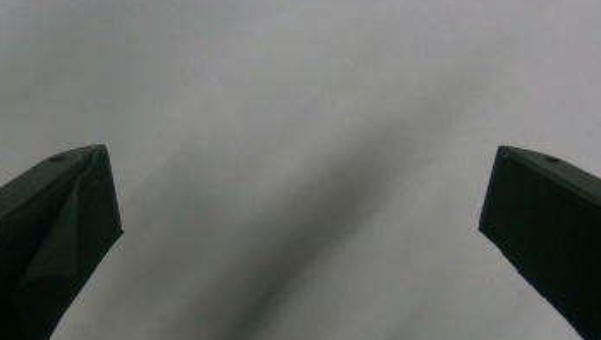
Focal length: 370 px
distance from camera to the spot at (522, 323) in m? 0.144m.
distance from camera to the spot at (428, 54) in m? 0.120m.
distance from camera to the spot at (488, 6) in m? 0.120m.
